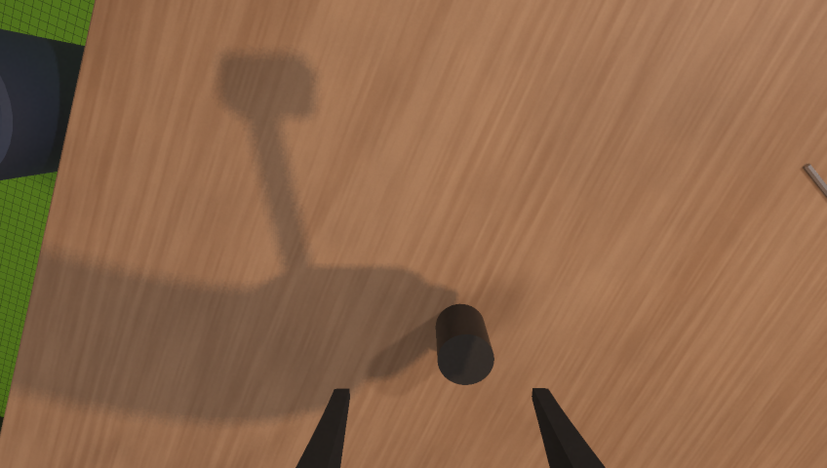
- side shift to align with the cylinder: right by 0.017 m
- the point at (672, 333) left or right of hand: right
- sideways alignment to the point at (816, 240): right by 0.226 m
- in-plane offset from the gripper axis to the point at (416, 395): left by 0.008 m; down by 0.089 m
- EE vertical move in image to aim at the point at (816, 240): up
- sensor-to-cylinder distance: 0.245 m
